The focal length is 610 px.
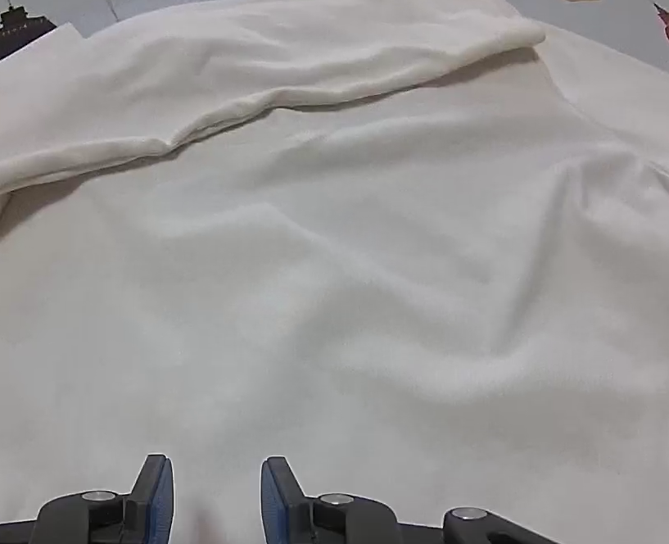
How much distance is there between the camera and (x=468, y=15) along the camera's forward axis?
0.402 meters

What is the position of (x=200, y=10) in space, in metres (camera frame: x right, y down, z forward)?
(-0.082, -0.176, 0.375)

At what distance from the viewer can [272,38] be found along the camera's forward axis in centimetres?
37.9

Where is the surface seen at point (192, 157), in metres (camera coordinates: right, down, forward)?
(-0.076, -0.063, 0.324)

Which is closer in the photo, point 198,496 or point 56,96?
point 198,496

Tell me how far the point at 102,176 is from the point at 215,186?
6.1cm

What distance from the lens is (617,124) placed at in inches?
15.68

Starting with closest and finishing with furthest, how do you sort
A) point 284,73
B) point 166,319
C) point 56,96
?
point 166,319 → point 56,96 → point 284,73

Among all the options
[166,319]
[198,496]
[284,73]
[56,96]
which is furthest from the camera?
[284,73]

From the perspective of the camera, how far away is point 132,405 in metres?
0.248

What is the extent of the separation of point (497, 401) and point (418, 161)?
14.4 cm

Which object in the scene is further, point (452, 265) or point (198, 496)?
point (452, 265)

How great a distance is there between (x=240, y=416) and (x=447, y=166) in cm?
18.5

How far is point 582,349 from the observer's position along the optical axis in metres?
0.289

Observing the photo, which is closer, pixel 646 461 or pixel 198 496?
pixel 198 496

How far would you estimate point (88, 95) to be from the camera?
0.311m

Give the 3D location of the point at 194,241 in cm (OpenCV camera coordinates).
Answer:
(-6.8, -1.5, 29.6)

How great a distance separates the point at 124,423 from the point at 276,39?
261mm

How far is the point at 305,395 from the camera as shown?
0.260 meters

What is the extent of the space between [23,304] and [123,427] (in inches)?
3.25

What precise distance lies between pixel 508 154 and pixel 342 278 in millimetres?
145

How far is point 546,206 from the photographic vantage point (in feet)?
1.087

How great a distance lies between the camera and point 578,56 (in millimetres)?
433
